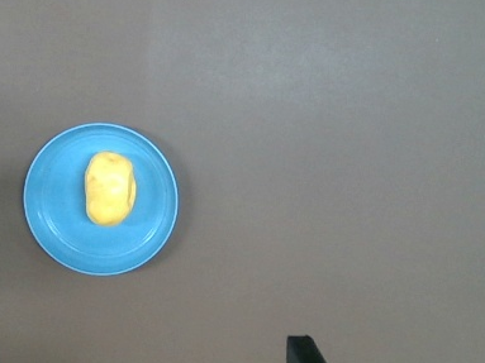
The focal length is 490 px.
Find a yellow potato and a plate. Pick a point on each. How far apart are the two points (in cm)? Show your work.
Yellow potato: at (109, 175), depth ~ 60.0 cm
Plate: at (89, 248), depth ~ 64.9 cm
Offset in the image plane ~ 10.3 cm
Depth offset = 64.9 - 60.0 = 4.9 cm
Total distance = sqrt(offset in the image plane**2 + depth offset**2) = sqrt(10.3**2 + 4.9**2) = 11.4 cm
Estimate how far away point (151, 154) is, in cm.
63.1
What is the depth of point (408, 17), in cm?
61.0
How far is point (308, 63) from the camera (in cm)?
62.1
